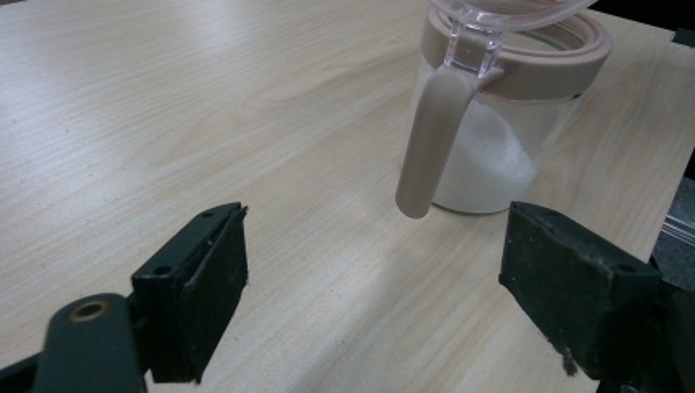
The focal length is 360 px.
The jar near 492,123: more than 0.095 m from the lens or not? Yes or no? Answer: Yes
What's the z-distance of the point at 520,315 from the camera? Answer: Approx. 0.163 m
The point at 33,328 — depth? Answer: Approx. 0.148 m
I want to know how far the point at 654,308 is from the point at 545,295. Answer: Approx. 0.021 m
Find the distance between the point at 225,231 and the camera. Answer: Approx. 0.081 m
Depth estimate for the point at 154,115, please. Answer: Approx. 0.251 m
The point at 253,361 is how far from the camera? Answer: Approx. 0.144 m
